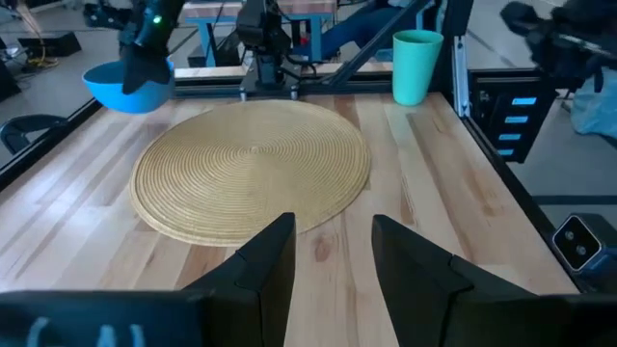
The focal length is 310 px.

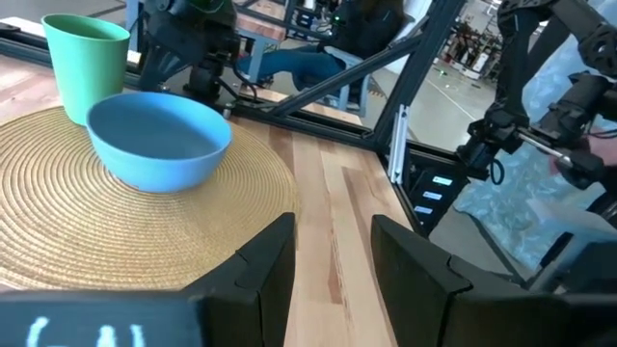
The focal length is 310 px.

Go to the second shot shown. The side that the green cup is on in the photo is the left.
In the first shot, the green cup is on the right.
